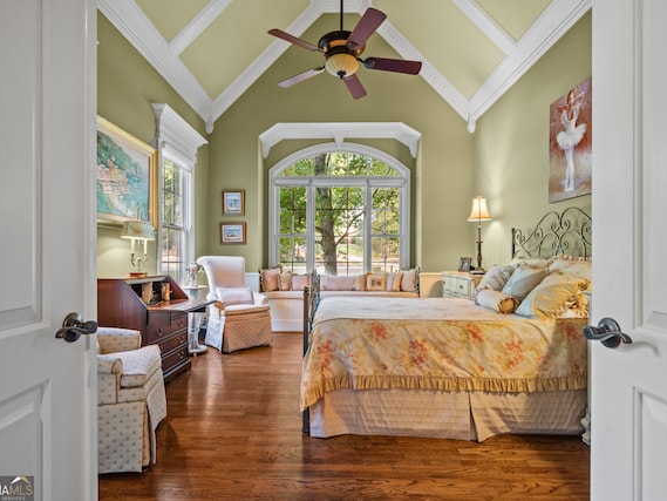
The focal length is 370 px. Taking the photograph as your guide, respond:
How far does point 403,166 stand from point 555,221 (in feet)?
9.87

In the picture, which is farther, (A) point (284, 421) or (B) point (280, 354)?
(B) point (280, 354)

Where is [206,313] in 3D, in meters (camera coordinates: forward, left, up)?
(4.77, 1.63, -0.81)

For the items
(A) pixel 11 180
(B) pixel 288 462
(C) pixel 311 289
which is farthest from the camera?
(C) pixel 311 289

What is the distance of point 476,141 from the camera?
5.40 meters

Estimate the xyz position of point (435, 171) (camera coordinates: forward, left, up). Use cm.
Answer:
(558, -154, 119)

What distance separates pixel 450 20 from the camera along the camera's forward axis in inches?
170

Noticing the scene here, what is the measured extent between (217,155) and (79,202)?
4.92 metres

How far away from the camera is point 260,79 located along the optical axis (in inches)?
221

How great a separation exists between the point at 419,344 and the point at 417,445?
59cm

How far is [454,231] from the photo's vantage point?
559 cm

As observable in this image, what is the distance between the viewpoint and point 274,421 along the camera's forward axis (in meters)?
2.51

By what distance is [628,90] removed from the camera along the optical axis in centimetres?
86

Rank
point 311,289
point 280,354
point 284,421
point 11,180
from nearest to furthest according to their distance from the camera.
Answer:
point 11,180
point 284,421
point 311,289
point 280,354

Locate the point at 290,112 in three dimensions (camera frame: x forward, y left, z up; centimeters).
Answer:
(563, 66, 211)

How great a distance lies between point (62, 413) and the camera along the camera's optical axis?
95cm

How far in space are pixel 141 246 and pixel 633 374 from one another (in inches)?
148

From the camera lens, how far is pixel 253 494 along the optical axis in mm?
1778

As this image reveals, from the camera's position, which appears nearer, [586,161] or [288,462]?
[288,462]

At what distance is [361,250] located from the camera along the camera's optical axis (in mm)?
6159

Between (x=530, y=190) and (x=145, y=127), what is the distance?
3.98 meters

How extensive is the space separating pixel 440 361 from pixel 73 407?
1909mm
